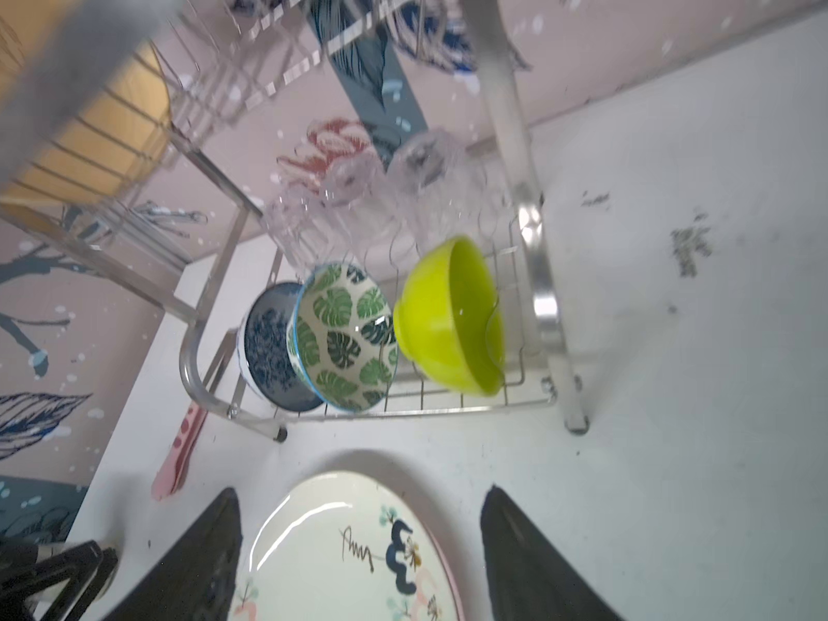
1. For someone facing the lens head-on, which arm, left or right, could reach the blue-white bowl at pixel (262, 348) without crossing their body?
right
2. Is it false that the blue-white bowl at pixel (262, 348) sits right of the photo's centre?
yes
